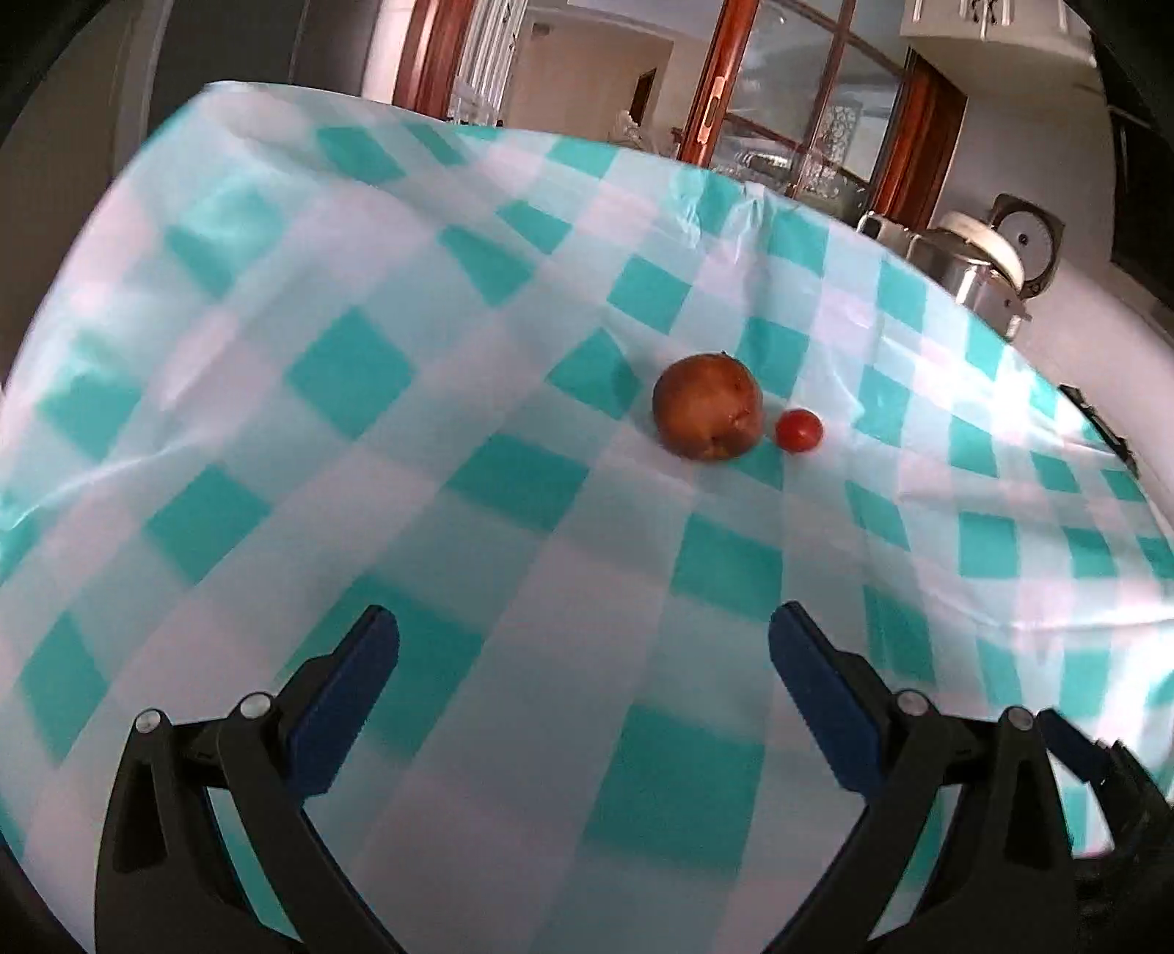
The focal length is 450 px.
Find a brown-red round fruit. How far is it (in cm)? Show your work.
Location: (706, 417)
Edge pixels: (651, 410), (762, 406)
Size in pixels = sqrt((762 - 651)^2 + (410 - 406)^2) = 111 px
True size ≈ 6.4 cm
Depth = focal length * true size / size in pixels = 450 * 6.4 / 111 = 25.9 cm
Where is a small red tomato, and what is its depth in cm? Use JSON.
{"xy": [798, 430], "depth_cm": 30.0}
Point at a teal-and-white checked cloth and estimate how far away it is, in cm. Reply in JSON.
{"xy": [514, 558], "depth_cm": 18.7}
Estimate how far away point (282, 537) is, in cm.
16.1
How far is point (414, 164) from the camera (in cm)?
23.9
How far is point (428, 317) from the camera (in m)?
0.23
